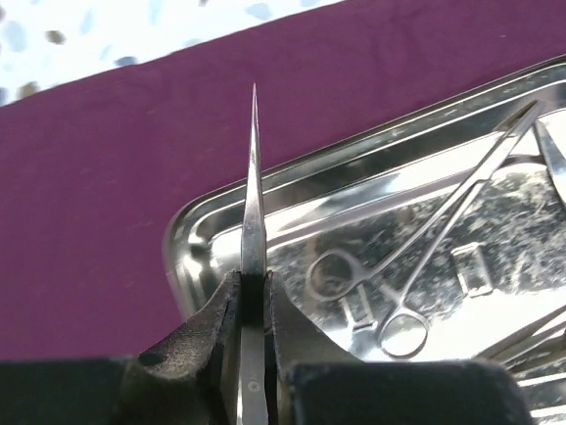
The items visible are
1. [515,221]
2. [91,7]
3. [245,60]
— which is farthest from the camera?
[91,7]

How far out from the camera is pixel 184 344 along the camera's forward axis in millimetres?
82

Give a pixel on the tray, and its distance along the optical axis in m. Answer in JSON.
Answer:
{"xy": [178, 250], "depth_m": 0.221}

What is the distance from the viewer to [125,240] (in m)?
0.24

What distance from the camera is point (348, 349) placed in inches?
3.04

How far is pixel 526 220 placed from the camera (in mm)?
180

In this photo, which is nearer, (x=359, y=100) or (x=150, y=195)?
(x=359, y=100)

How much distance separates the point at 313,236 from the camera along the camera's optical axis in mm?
206

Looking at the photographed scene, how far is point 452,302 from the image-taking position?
19.0cm

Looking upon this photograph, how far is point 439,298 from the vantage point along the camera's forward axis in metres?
0.19

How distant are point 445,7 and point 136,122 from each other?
0.18 meters

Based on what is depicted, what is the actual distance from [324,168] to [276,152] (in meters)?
0.03

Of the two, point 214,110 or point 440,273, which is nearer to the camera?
point 440,273

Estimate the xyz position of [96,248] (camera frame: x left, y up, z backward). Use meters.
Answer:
(0.120, -0.023, -0.243)

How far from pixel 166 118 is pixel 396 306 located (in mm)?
167

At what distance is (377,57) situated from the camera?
19.5 centimetres

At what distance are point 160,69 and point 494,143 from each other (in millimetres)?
187

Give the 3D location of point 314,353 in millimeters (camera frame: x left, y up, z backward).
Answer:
(-6, -28, -77)
